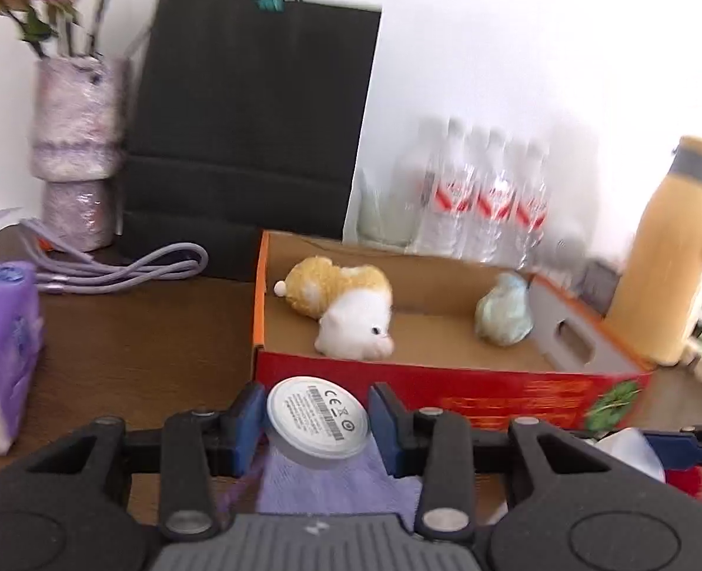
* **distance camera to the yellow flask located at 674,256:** 0.46 meters.
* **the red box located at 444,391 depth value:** 0.26 meters.
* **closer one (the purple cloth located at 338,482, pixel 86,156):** The purple cloth located at 338,482.
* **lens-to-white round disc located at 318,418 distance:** 0.14 meters.
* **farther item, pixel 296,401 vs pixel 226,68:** Pixel 226,68.
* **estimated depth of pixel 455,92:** 0.54 meters.
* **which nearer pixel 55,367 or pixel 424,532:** Pixel 424,532.
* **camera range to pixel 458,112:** 0.56 meters.
